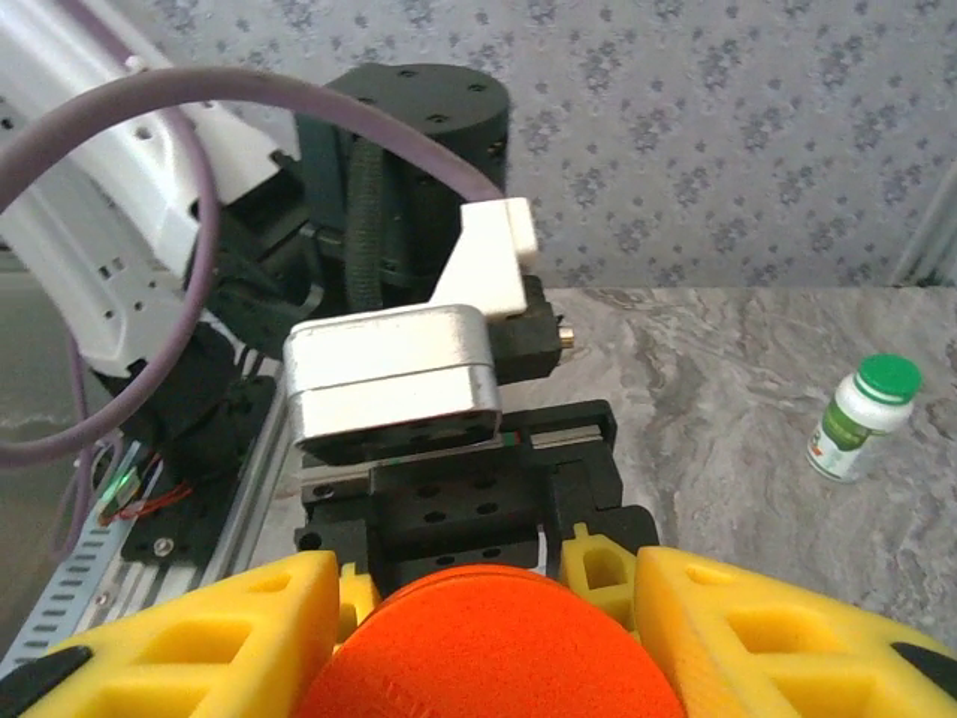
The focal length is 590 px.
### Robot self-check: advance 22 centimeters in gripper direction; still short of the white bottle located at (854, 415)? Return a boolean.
True

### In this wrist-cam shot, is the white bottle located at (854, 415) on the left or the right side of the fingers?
Right

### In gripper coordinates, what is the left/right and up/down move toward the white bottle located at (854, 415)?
Right 28.2 centimeters, then down 15.2 centimeters

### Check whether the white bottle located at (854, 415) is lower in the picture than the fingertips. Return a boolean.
False

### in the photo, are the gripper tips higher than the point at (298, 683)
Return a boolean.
True

